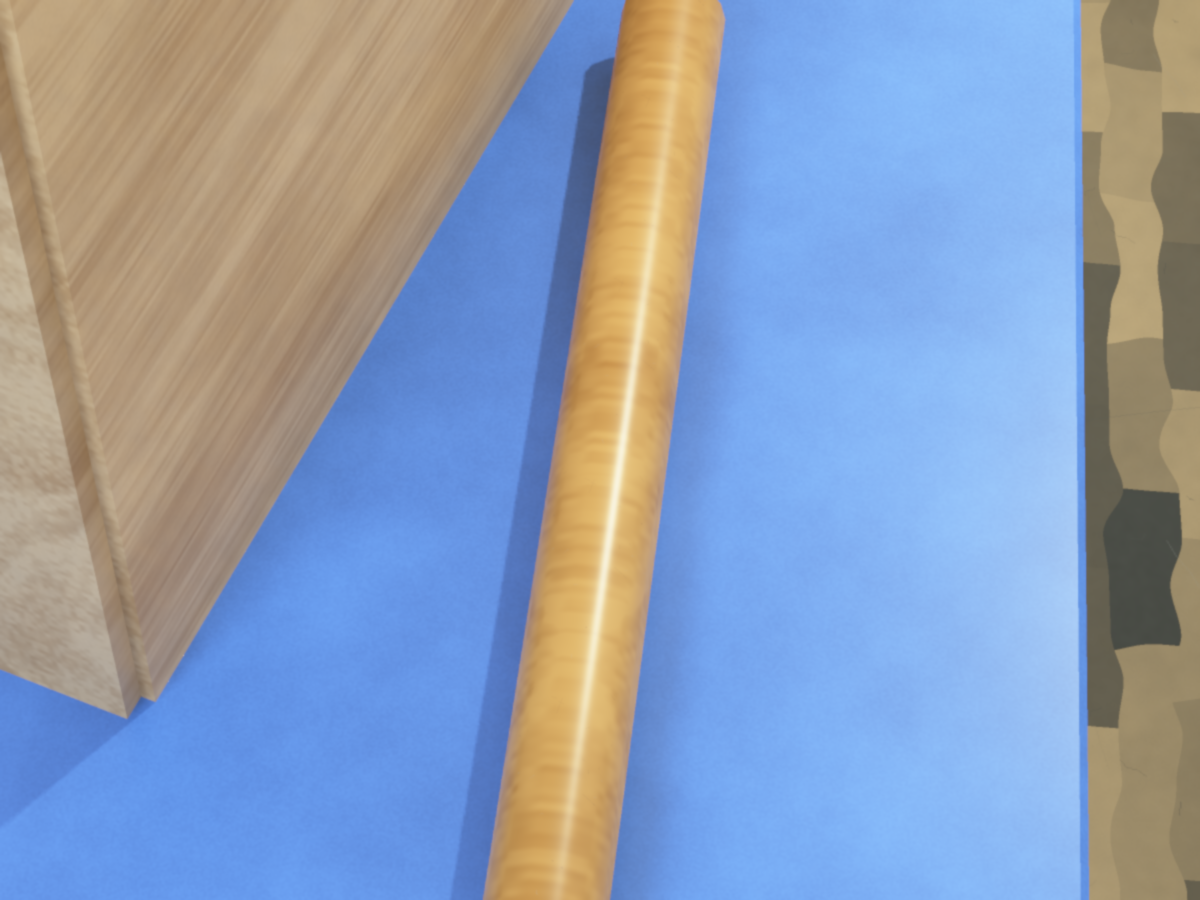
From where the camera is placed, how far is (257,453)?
69.3cm

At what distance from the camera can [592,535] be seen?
0.68 m

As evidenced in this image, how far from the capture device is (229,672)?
2.262 feet

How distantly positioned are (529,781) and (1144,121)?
1.28m

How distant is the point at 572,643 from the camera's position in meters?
0.66

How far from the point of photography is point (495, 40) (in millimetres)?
753

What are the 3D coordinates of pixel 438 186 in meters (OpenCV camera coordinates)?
(-0.037, -0.061, 0.749)

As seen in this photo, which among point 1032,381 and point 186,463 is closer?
point 186,463

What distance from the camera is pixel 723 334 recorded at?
2.435 ft

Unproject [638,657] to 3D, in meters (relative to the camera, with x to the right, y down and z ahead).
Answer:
(0.008, 0.043, 0.674)

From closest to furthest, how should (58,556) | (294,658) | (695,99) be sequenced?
(58,556), (294,658), (695,99)

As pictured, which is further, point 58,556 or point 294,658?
point 294,658

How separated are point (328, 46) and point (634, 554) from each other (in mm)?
123

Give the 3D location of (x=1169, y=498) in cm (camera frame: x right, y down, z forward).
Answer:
(29.9, 2.5, 170.4)

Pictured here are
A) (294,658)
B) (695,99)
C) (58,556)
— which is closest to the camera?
(58,556)

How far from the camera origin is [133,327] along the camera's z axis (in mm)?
604

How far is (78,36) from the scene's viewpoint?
53.9 cm

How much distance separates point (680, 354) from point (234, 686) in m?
0.12

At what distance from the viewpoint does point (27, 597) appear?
0.66m

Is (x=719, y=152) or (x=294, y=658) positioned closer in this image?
(x=294, y=658)

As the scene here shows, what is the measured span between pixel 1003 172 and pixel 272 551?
199 mm

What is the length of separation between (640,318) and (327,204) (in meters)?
0.08

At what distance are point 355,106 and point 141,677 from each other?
0.417ft
